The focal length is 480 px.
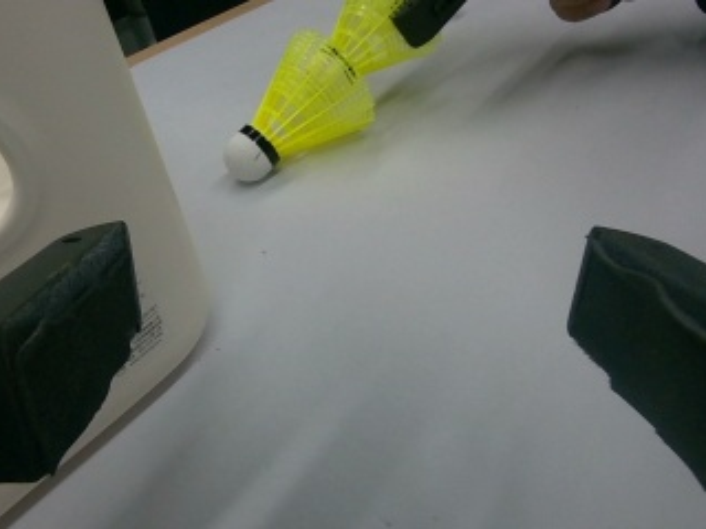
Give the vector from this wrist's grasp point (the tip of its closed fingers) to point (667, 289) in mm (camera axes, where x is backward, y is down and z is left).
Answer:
(36, 8, -48)

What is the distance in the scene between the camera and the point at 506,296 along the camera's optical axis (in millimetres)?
185

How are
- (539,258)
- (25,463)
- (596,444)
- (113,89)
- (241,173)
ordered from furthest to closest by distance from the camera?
(241,173), (539,258), (596,444), (113,89), (25,463)

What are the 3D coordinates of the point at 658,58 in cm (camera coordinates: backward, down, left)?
(-32.1, -13.3, -19.6)

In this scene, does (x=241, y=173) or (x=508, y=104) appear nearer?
(x=241, y=173)

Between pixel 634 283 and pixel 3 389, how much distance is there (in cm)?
9.2

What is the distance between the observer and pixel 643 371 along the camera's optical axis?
0.08m

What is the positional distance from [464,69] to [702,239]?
0.662ft

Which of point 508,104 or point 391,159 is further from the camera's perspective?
point 508,104

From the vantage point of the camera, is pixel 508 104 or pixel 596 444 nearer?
pixel 596 444

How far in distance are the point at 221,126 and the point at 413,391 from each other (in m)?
0.23

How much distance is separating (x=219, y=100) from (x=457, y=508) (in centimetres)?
31.6

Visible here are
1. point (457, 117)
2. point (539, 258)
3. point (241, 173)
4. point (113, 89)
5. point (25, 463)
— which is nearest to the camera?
point (25, 463)

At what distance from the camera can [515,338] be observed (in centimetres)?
17.1

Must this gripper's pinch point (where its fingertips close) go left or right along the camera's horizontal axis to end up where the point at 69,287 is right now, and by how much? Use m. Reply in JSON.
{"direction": "left", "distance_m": 0.042}

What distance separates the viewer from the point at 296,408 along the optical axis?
157 millimetres

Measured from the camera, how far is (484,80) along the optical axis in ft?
1.06

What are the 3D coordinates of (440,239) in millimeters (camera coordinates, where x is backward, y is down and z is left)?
(-213, -11, -38)

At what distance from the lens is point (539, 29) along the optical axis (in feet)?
1.25

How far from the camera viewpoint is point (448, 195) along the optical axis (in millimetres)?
235

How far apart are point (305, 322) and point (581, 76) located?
253 millimetres

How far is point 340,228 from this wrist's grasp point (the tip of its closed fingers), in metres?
0.12

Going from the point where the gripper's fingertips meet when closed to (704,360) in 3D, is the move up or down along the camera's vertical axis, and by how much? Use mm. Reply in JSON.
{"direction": "down", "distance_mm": 17}

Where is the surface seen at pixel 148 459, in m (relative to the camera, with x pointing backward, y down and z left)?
(-0.147, 0.062, 0.065)

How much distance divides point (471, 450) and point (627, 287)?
83mm

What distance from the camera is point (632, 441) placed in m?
0.14

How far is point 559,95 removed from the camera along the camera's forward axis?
0.30 meters
